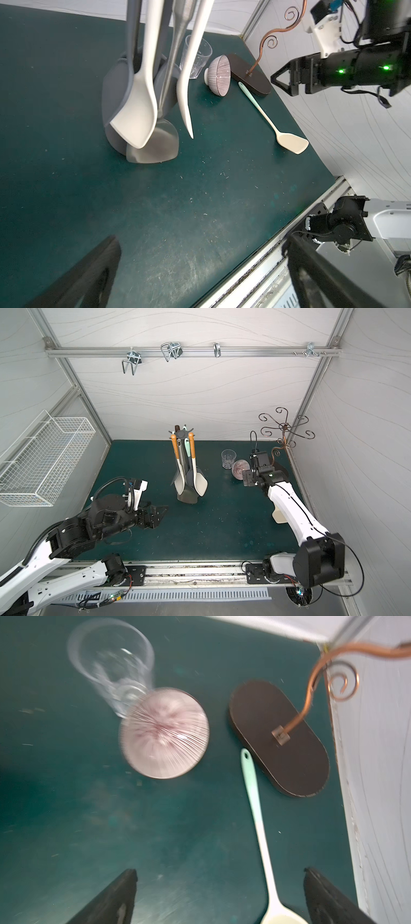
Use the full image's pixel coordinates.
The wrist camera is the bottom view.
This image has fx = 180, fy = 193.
which way to nudge the arm for the spatula near (x=258, y=830), left or right Answer: Right
With 7 cm more along my pointing direction, would I still be short of the spatula near (x=258, y=830)? Write 1 for yes and 0 for no. Answer: 1
